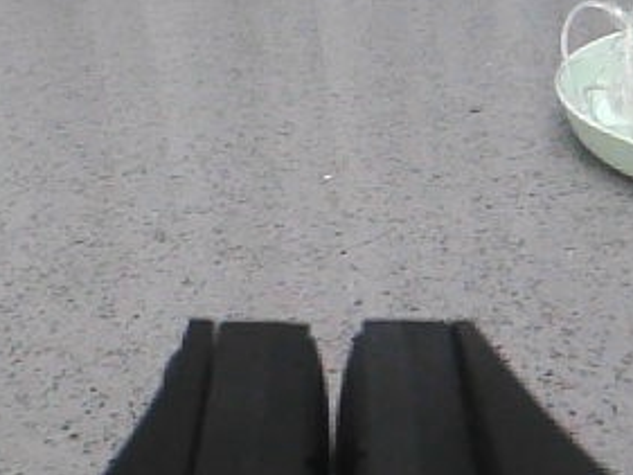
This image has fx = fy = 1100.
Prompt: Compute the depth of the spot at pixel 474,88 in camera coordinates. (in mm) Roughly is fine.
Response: 491 mm

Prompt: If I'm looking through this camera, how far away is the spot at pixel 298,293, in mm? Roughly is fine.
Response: 336 mm

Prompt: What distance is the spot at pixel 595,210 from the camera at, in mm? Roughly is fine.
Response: 370 mm

